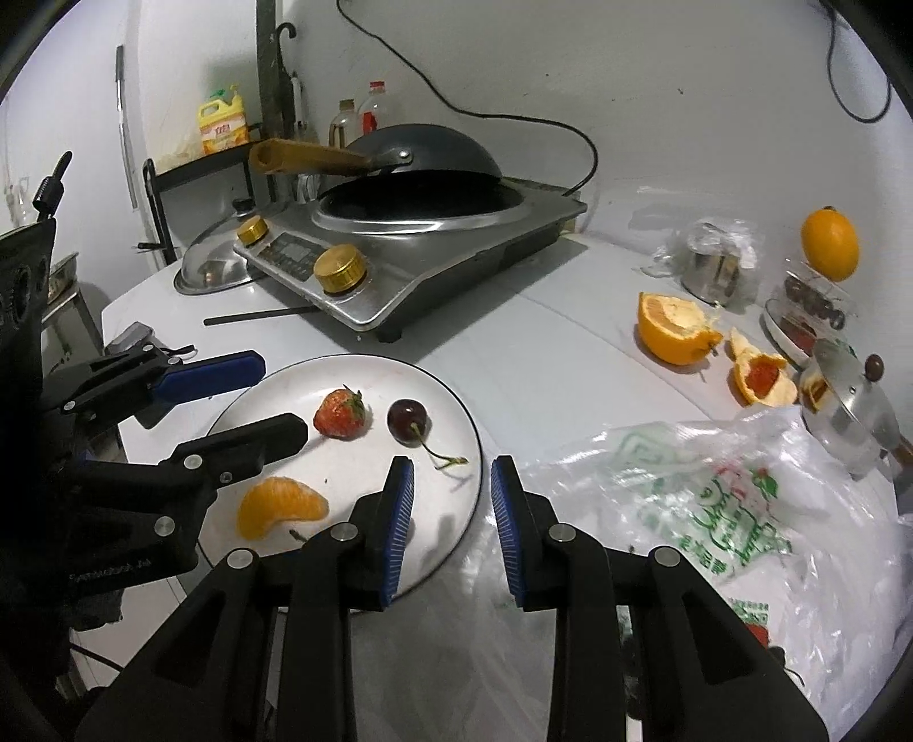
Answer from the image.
To hold on to the orange segment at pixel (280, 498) with a single half-width crop, which side should I cut away, left or right?
A. left
B. right
=> B
To blur out the orange segment for privacy, which half of the image should I blur, left or right?
A. right
B. left
=> B
